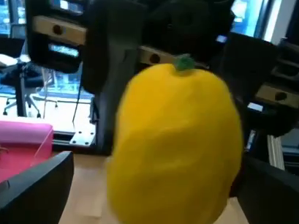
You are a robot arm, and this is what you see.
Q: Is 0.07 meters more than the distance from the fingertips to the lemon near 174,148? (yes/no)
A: Yes
